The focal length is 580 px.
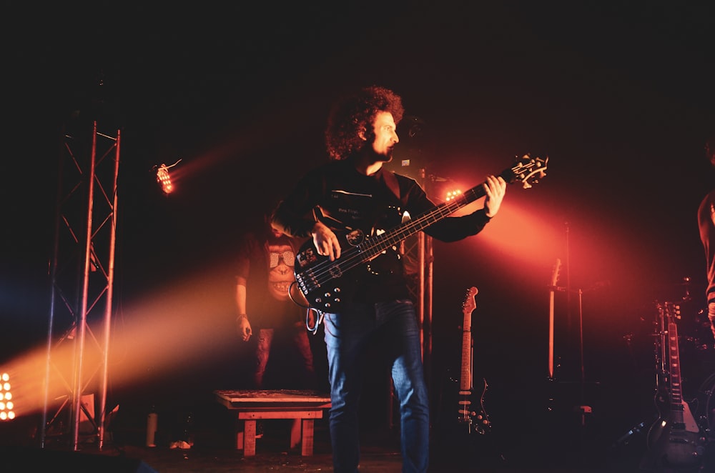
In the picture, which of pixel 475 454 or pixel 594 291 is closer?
pixel 475 454

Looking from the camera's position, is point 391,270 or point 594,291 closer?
point 391,270

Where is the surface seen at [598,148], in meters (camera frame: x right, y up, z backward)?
(2.90, 1.06, -6.95)

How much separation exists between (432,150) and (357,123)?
3024mm

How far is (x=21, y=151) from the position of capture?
17.7ft

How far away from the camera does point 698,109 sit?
632 centimetres

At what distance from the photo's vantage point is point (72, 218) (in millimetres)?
6000

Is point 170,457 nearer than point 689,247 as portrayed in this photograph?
Yes

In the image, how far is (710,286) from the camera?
15.8 ft

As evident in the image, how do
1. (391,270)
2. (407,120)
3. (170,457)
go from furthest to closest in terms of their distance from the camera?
(407,120), (170,457), (391,270)

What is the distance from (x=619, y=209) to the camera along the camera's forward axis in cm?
685

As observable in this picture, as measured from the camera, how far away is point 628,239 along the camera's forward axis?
6.76 m

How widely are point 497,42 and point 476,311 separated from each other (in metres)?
3.27

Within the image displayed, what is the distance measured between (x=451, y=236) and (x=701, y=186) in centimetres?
471

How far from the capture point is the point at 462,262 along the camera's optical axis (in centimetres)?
744

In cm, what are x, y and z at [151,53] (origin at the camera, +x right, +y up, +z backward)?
(-216, 191, -603)

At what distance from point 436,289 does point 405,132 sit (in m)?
2.26

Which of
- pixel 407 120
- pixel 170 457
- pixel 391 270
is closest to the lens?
pixel 391 270

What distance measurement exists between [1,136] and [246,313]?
284 centimetres

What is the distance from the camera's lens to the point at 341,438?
2.88 metres

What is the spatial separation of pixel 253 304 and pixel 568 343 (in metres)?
3.71

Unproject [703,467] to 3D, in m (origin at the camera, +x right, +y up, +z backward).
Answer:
(2.73, -1.83, -4.55)

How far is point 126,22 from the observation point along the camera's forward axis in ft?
18.8
